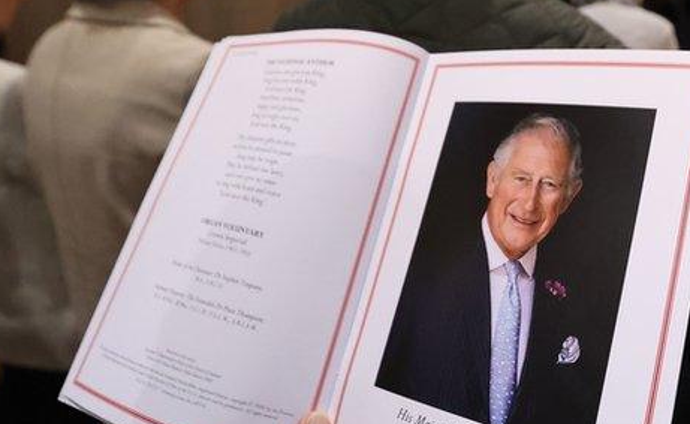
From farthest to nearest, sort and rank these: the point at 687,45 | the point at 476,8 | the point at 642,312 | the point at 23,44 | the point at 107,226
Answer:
the point at 687,45
the point at 23,44
the point at 107,226
the point at 476,8
the point at 642,312

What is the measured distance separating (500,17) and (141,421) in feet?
2.41

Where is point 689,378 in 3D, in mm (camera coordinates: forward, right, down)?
(881, 458, 223)

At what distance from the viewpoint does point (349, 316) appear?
0.65 meters

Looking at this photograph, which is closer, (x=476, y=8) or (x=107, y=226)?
(x=476, y=8)

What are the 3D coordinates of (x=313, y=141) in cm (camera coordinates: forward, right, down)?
(67, -3, -7)

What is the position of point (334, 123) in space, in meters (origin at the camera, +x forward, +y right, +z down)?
(0.67, -0.01, -0.08)

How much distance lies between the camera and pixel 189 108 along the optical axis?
0.82 meters

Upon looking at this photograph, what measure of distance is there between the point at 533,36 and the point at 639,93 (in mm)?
536

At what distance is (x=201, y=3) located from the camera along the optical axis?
2879mm

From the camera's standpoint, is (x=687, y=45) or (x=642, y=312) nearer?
(x=642, y=312)

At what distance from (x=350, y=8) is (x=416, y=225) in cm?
67

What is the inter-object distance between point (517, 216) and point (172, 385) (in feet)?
1.15

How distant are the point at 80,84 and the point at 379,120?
973 mm

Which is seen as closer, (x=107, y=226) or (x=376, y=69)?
(x=376, y=69)

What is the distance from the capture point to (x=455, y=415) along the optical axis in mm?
544

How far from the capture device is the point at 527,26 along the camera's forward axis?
40.3 inches

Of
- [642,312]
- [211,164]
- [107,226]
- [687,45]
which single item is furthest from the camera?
[687,45]

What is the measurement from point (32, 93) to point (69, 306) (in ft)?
1.66

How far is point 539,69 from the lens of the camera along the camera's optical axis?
1.87 ft

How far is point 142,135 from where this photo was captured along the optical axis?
142 cm

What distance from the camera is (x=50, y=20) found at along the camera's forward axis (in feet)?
9.09

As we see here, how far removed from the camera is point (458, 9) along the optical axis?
108 centimetres
